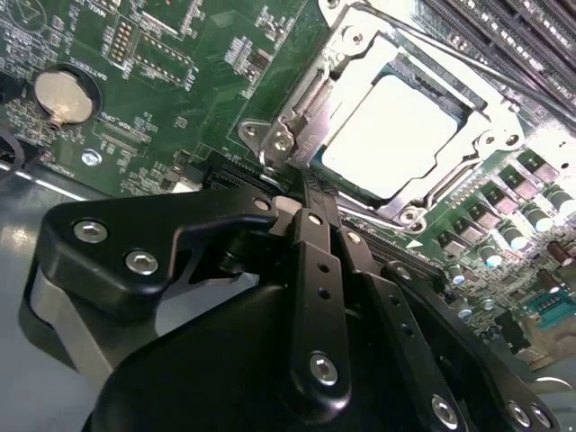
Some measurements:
(1) For this image, determine the depth of the coin battery @ 61,96. Reply in plain English.
Solution: Roughly 13.1 cm.
(2) Distance of the cpu cover @ 337,85 from the lens? Reply in plain English.
Solution: Estimated at 12.8 cm.
(3) Depth difference? the surface at 31,177 vs. the thin metal lever rod @ 450,55. Reply in plain English.
Solution: 2.4 cm.
(4) What is the true 3D distance from the thin metal lever rod @ 450,55 to the coin battery @ 61,96? Reply in plain English.
Solution: I'd say 14.2 cm.
